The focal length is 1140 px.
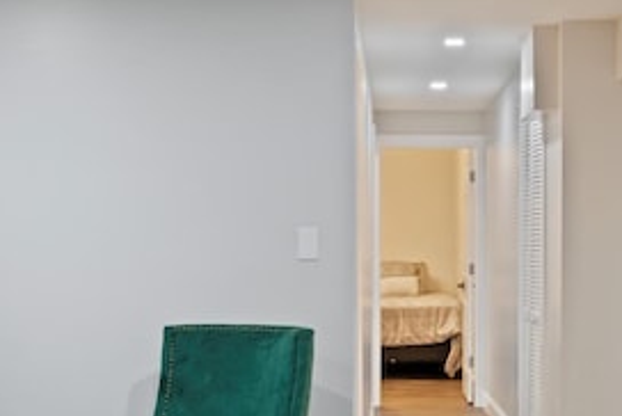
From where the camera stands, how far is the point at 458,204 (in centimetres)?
1144

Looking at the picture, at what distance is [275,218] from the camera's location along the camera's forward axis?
14.9 ft

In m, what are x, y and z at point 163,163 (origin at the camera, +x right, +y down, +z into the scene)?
(-0.58, -0.17, 4.56)

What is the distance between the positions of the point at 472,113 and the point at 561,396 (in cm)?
410

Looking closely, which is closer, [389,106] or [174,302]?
[174,302]

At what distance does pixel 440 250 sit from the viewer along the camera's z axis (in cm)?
1183

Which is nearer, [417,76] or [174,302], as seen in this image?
[174,302]

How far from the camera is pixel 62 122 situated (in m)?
4.59

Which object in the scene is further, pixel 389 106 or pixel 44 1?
pixel 389 106

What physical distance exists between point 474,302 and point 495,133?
1.56 m

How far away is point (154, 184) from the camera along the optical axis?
456 cm

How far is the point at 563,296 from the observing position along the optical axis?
526 cm

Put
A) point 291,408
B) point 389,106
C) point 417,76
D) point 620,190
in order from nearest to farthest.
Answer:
point 291,408 < point 620,190 < point 417,76 < point 389,106

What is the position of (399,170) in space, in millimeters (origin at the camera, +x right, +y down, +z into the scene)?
(925, -393, 11899)

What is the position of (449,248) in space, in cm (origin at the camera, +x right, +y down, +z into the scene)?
(145, 42, 1184)

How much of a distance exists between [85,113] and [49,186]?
32 centimetres

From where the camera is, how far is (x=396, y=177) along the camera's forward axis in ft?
39.0

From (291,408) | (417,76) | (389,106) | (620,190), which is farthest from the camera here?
(389,106)

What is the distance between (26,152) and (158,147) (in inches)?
20.5

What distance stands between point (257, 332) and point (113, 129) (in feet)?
3.40

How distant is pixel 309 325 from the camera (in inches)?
178

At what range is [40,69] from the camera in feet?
15.1

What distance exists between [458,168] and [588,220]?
5.95 m
